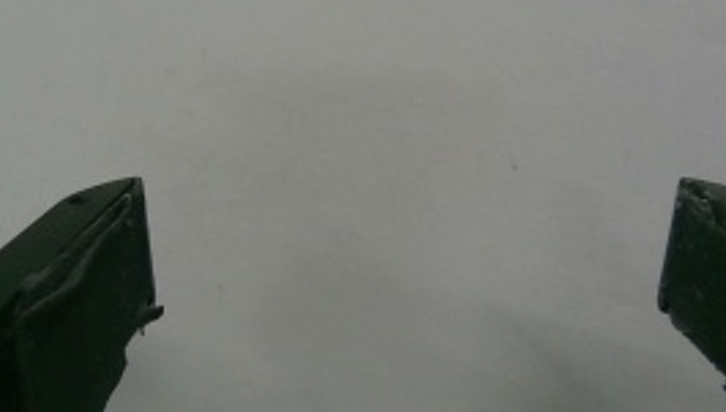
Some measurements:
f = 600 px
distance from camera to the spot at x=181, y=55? Approximately 6.5 in
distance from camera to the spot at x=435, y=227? Approximately 5.5 in
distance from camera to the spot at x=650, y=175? Approximately 5.8 in
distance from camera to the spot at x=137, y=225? Approximately 3.5 in
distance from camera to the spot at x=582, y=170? Approximately 5.8 in
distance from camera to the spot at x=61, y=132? Approximately 6.0 in
